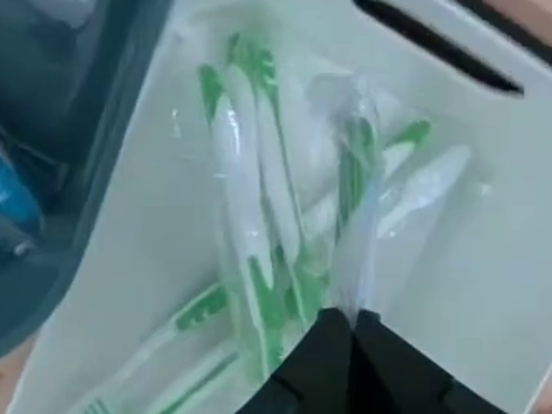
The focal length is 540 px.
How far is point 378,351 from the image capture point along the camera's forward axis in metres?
0.082

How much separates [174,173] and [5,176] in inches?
2.36

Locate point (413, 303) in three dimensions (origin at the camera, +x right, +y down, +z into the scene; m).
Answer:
(0.056, 0.040, 0.216)

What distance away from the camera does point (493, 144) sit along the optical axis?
193mm

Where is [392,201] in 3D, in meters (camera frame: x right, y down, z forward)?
(0.044, -0.002, 0.204)

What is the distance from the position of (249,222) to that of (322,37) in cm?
6.9

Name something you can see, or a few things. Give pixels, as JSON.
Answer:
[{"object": "wrapped green toothbrush", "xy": [350, 204]}]

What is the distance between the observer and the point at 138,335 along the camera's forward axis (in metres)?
0.203

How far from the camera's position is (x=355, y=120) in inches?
7.83

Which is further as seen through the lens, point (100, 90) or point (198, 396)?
point (198, 396)

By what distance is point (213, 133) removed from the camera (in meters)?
0.190

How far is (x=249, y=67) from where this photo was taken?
18.7 cm

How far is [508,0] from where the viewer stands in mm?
204

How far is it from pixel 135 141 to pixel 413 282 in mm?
122

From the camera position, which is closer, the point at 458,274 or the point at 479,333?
the point at 479,333

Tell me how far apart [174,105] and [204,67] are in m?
0.017

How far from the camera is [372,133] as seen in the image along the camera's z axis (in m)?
0.200
